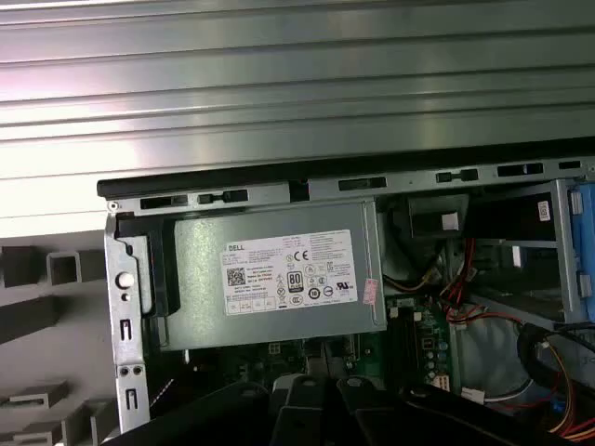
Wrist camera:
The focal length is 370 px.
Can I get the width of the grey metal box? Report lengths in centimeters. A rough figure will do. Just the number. 8
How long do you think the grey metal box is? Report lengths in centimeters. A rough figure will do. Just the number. 12
